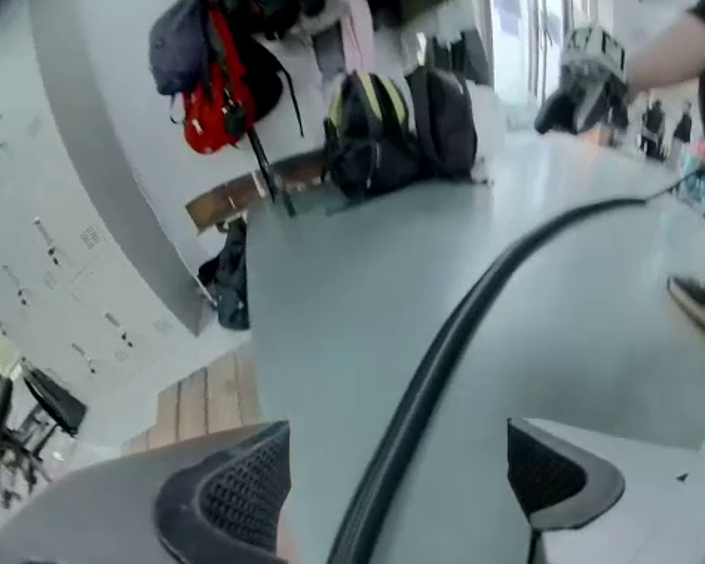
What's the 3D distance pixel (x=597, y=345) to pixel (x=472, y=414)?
9.2 inches
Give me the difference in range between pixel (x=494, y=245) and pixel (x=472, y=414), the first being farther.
9.4 inches
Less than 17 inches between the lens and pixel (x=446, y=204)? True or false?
False
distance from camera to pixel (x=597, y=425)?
5.1 inches
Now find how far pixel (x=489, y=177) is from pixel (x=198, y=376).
47.8 inches
